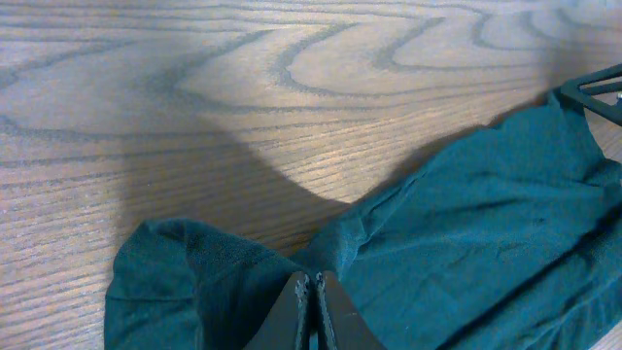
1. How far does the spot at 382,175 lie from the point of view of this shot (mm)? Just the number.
279
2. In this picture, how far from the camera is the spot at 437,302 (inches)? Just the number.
10
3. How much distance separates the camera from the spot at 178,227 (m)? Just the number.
0.20
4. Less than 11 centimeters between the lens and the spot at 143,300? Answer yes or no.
No
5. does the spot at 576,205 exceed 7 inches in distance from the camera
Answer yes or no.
Yes
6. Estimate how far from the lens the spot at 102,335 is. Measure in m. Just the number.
0.19
